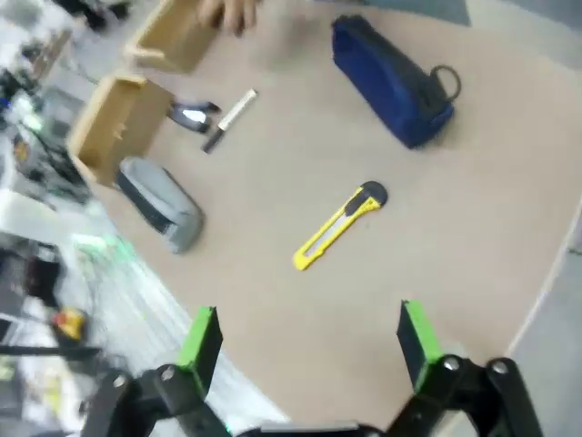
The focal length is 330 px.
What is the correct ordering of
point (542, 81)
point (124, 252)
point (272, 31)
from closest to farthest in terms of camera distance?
point (542, 81) < point (272, 31) < point (124, 252)

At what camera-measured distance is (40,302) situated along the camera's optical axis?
905 mm

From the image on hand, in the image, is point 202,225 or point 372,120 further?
point 202,225

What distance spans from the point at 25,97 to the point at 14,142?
1.485ft

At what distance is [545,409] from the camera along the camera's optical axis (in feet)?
2.286

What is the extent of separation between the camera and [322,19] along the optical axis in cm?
51.2

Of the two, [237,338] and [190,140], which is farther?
[190,140]

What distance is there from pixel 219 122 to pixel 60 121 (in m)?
2.240

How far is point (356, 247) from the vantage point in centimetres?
39.6

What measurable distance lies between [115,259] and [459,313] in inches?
33.96

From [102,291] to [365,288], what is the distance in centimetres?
80.8

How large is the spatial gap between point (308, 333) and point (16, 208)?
2.539 feet

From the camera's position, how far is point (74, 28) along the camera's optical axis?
5.101ft

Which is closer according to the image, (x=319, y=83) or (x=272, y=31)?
(x=319, y=83)

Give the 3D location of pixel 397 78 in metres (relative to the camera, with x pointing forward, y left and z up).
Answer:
(0.320, -0.115, 0.157)

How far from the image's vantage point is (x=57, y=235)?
2.530ft

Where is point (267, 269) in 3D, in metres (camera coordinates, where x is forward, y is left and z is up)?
(0.447, 0.033, -0.061)

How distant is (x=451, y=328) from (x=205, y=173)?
0.445 metres

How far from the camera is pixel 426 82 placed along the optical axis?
0.310 meters

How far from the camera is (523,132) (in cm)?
32.2

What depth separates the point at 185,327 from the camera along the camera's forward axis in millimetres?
676

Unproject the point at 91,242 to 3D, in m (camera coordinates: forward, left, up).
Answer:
(0.850, 0.594, -0.054)

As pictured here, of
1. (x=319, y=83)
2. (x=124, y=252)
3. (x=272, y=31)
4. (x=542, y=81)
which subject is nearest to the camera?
(x=542, y=81)
